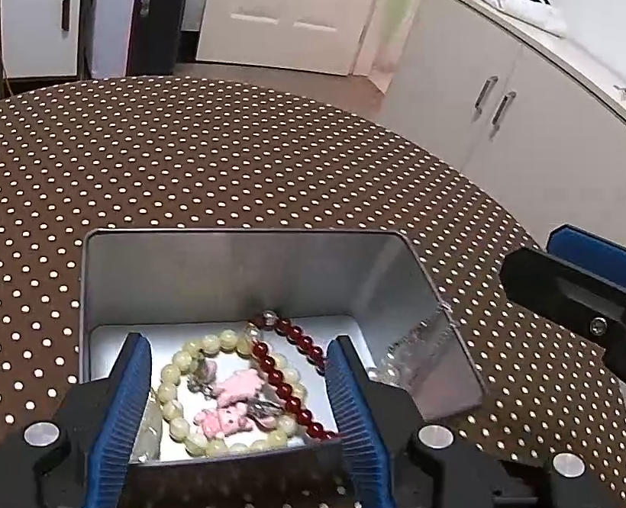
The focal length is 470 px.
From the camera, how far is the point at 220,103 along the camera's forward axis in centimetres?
39.0

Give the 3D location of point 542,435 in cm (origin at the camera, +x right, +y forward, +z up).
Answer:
(14.1, 24.3, -10.8)

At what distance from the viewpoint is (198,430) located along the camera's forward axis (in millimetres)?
187

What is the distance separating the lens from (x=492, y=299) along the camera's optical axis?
31.4cm

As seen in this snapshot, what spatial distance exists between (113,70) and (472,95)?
4.081 ft

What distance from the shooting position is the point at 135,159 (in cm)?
30.4

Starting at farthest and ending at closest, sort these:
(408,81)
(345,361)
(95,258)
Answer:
(408,81)
(95,258)
(345,361)

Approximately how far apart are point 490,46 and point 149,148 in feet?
3.222

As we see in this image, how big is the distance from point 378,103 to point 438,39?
1.135 meters

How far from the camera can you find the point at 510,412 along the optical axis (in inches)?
9.82

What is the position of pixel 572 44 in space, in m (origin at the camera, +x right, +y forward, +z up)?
(0.827, 1.178, 0.614)

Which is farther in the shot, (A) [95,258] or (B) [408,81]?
(B) [408,81]

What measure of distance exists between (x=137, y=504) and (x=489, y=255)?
0.297 meters

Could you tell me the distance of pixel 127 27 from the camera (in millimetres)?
1420

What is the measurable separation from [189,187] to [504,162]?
93.0 centimetres

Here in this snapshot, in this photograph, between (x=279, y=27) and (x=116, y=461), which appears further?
(x=279, y=27)

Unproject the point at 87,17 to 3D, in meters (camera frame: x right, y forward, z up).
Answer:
(-0.758, 1.336, 0.825)

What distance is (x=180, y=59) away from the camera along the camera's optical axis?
78.31 inches

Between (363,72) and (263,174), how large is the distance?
229.5cm

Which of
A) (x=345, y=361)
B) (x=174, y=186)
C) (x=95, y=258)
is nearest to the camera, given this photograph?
(x=345, y=361)

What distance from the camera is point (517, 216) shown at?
1025mm

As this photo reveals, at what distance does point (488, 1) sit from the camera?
1.069m

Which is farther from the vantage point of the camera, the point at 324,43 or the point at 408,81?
the point at 324,43
